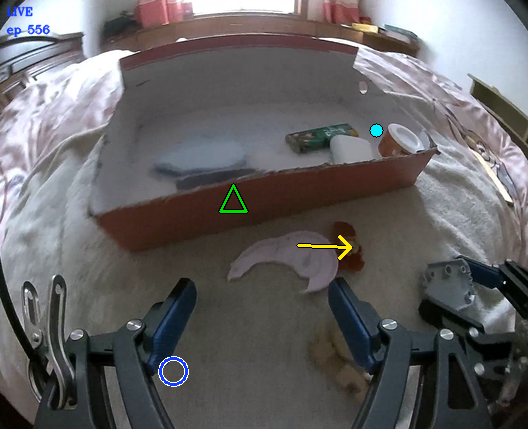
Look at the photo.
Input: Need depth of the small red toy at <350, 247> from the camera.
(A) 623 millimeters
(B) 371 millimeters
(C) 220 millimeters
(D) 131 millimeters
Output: D
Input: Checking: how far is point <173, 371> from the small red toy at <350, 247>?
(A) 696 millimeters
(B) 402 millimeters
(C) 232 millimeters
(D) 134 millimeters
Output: D
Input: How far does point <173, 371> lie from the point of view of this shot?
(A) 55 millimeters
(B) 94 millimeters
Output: B
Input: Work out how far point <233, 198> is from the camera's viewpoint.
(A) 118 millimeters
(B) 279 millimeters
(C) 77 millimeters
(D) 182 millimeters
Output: A
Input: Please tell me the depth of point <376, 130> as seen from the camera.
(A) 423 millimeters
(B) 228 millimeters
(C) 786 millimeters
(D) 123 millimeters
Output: B
